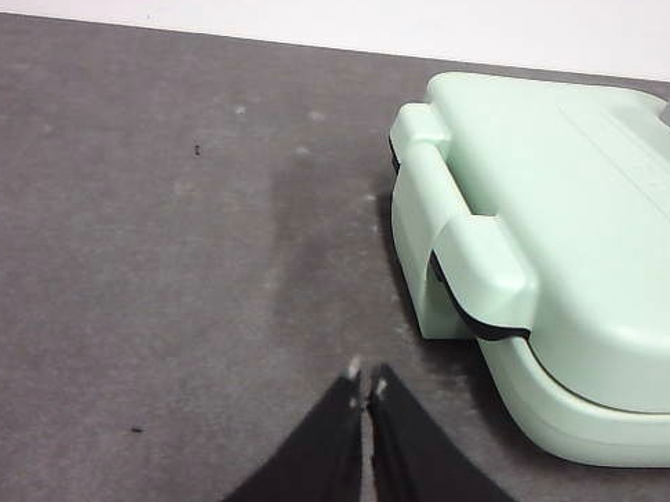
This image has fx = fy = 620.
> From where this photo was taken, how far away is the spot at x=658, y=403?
8.4 inches.
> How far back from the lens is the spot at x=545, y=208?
10.2 inches.
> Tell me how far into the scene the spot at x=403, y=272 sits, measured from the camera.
14.1 inches.
